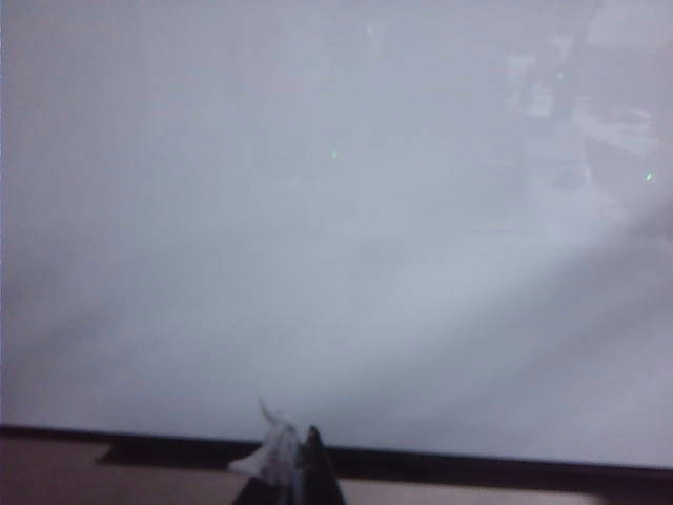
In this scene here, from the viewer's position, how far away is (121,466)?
484 mm

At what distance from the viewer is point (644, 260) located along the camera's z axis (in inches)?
15.99

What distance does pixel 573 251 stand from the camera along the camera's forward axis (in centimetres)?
40.6

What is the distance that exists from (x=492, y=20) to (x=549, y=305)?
24.0cm

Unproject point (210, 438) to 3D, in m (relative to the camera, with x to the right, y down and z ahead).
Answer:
(-0.141, 0.194, 0.504)

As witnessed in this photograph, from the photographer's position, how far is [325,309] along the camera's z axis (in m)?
0.441

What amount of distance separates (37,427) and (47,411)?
0.026 metres

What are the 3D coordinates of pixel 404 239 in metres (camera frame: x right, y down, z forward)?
(0.051, -0.013, 0.414)

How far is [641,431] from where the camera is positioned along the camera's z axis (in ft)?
1.554

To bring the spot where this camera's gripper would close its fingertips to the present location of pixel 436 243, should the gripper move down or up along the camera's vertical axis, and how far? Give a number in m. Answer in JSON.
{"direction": "up", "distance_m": 0.047}

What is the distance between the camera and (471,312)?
0.429m

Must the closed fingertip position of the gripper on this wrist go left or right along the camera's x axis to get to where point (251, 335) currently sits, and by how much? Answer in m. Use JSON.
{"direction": "left", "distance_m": 0.080}

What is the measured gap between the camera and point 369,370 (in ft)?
1.515

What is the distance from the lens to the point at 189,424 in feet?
1.639

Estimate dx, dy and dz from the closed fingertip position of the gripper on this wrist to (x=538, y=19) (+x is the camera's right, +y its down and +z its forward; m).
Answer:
(0.152, -0.211, 0.260)

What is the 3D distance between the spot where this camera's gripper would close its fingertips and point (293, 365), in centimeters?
37.9

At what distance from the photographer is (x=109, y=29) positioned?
1.305 ft

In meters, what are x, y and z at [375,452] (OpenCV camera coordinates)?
(0.032, 0.206, 0.496)

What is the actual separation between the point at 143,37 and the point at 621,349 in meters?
0.501

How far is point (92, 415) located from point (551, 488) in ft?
1.565

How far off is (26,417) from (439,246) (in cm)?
46.5

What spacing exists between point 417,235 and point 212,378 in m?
0.248
